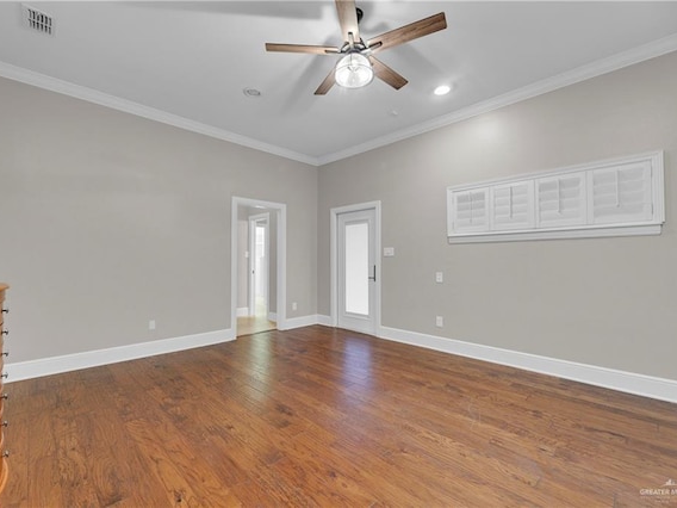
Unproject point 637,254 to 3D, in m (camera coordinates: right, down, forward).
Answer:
(2.73, 0.01, 2.93)

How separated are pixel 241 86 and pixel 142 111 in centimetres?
144

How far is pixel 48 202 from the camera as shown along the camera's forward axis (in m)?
3.13

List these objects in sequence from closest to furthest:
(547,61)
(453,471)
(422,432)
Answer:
(453,471) → (422,432) → (547,61)

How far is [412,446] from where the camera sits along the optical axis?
80.9 inches

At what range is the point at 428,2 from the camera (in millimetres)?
2332

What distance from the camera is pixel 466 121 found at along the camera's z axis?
401 centimetres

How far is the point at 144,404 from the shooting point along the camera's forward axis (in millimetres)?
2536

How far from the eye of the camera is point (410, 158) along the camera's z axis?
15.0 ft

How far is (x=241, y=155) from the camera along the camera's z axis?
15.7 feet

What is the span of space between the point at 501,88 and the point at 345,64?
2.14 metres

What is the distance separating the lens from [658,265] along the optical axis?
2836mm

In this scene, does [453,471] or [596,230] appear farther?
[596,230]

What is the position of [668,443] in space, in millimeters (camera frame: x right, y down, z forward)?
(2206, 1268, 2152)

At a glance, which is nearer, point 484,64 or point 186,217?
point 484,64

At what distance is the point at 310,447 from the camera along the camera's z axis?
201 centimetres

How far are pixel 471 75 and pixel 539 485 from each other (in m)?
3.51

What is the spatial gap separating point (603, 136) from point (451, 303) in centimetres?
234

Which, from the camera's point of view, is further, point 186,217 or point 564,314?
point 186,217

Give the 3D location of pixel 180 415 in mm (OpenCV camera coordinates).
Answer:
(-1258, 1282, 2384)

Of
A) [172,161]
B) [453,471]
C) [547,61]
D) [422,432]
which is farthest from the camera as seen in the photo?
[172,161]

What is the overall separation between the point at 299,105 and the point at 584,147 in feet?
10.3

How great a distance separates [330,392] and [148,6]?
3492 mm
